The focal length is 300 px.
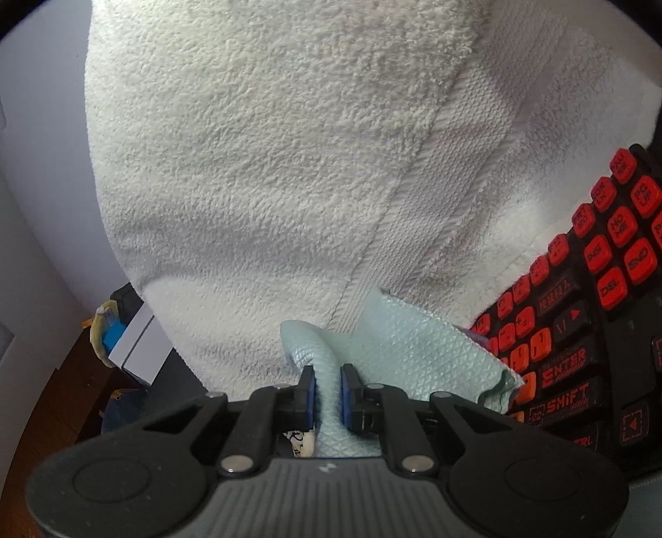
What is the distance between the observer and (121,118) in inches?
7.28

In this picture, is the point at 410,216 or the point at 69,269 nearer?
the point at 410,216

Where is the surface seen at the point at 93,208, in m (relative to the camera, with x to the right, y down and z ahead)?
(-1.078, -0.420, 1.058)

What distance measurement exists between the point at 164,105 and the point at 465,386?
263 millimetres

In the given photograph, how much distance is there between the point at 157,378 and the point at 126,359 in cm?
8.8

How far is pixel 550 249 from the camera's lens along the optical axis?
0.436 feet

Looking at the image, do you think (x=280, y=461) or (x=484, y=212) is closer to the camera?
(x=280, y=461)

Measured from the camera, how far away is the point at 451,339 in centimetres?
12.5

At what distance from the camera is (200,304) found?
33.3cm

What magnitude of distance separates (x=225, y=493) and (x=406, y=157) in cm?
18.4

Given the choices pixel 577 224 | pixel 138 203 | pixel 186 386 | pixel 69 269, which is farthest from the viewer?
pixel 69 269

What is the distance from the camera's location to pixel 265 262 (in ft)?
0.894

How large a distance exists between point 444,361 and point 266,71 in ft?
0.654

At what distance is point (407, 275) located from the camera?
0.232 m

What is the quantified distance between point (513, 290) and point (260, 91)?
0.208m

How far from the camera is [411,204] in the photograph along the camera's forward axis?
194 mm

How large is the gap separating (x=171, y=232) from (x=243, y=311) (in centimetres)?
11.1

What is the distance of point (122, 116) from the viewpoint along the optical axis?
18.3 cm

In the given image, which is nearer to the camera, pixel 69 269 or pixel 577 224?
pixel 577 224

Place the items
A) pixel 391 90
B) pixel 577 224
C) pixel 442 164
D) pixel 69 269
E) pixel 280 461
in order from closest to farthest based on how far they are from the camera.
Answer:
1. pixel 280 461
2. pixel 577 224
3. pixel 391 90
4. pixel 442 164
5. pixel 69 269

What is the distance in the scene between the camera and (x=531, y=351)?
13.5 centimetres

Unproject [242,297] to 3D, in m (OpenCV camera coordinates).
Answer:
(-0.089, -0.002, 0.310)

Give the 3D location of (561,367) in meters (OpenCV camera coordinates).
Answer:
(0.104, 0.030, 0.106)
